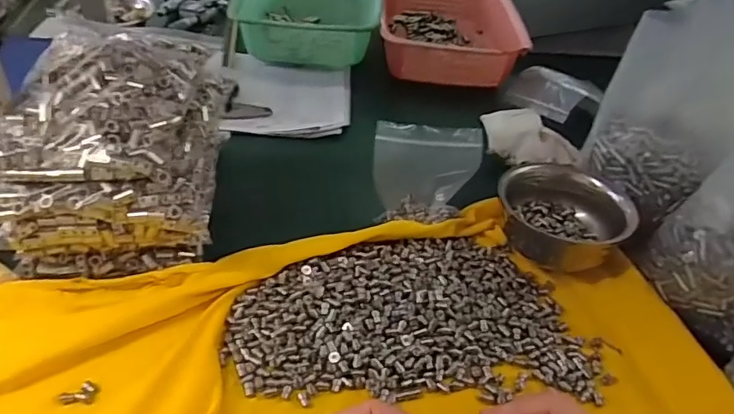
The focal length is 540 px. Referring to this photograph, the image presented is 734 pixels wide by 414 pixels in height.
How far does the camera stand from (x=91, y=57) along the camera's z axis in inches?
18.71

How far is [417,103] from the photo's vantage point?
862 millimetres

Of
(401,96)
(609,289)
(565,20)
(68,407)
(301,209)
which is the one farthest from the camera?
(565,20)

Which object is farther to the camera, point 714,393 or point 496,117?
point 496,117

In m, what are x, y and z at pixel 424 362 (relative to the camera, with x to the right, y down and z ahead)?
(0.045, 0.121, 0.425)

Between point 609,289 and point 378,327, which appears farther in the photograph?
point 609,289

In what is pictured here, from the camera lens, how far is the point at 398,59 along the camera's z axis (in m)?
0.77

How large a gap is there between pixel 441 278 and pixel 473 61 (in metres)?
0.40

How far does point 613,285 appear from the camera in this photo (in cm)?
48.7

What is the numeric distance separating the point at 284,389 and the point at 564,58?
0.62 meters

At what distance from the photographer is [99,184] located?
1.353ft

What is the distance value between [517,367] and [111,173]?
347 mm

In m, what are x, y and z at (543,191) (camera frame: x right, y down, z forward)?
(0.184, -0.016, 0.570)

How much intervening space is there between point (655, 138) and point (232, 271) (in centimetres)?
41.9

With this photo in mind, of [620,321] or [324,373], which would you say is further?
[620,321]

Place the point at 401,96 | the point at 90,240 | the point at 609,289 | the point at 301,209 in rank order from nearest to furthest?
1. the point at 90,240
2. the point at 609,289
3. the point at 301,209
4. the point at 401,96

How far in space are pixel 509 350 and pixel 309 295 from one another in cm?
17.0

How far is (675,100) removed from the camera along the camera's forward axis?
529 millimetres

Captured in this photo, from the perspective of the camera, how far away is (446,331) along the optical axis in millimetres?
443

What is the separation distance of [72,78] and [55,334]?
0.20m

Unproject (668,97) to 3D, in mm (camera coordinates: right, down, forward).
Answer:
(298, -108, 539)

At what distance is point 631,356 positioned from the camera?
0.45 metres

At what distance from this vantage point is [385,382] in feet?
1.35
